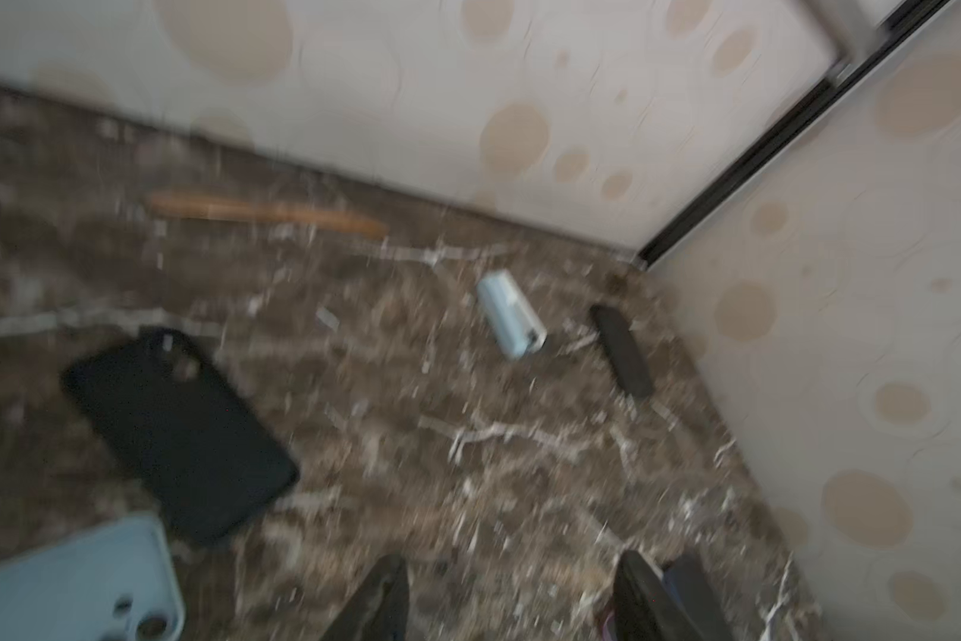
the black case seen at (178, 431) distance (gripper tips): 0.291 m.
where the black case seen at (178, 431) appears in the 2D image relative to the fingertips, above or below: Above.
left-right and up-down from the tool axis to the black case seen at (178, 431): 0.225 m left, then 0.084 m down.
